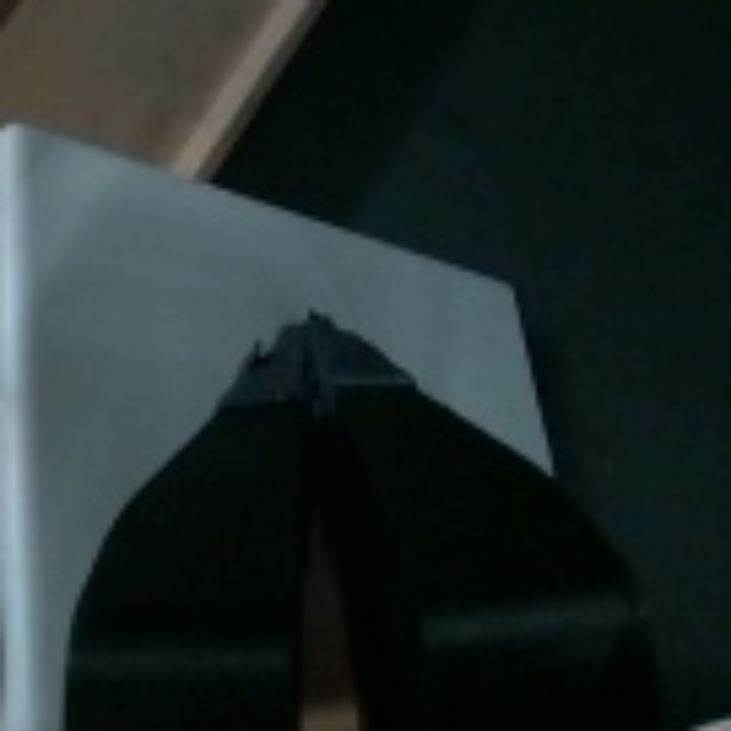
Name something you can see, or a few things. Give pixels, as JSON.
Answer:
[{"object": "white holder", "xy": [213, 392]}]

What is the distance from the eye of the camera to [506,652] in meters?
0.075

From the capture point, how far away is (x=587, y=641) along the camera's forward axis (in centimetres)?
7.6

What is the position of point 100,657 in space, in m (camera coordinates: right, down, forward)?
(-0.023, 0.019, 0.072)

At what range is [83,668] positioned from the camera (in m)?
0.071

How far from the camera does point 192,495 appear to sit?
3.60 inches

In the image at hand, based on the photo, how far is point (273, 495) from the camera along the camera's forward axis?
92mm

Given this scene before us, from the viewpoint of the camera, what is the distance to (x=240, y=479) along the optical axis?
95 millimetres

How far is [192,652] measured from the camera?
73mm

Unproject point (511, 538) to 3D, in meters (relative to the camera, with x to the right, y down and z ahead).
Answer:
(0.014, 0.012, 0.085)

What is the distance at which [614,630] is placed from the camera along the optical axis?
77mm
